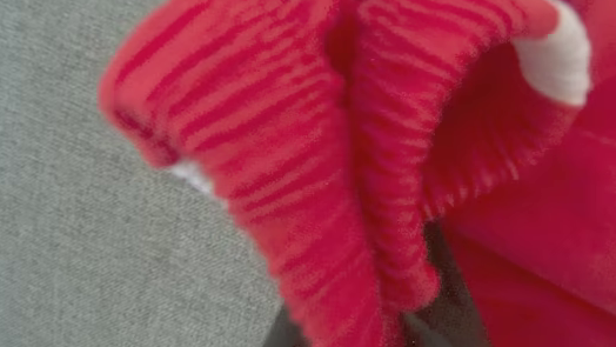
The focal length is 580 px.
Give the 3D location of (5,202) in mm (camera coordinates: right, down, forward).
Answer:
(-85, 8, 175)

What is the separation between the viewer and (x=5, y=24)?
0.165m

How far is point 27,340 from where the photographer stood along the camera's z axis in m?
0.183

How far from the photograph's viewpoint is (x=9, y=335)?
0.609 ft

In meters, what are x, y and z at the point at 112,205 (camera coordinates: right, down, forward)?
(-0.052, 0.008, 0.163)

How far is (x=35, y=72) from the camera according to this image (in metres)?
0.164

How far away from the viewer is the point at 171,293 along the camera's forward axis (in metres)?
0.161

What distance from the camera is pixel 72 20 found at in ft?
0.519

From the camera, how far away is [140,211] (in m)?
0.160

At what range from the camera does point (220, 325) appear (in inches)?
6.20

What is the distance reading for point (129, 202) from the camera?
0.160 meters
